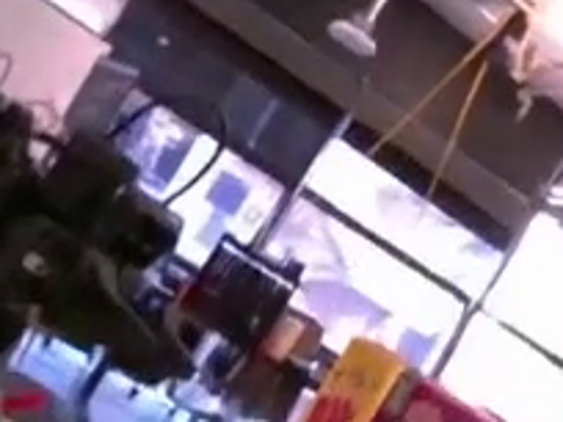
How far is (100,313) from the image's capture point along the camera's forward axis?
59.2cm

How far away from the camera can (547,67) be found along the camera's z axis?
348.8 centimetres

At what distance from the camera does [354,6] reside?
3311 millimetres

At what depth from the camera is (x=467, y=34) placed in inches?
134.18
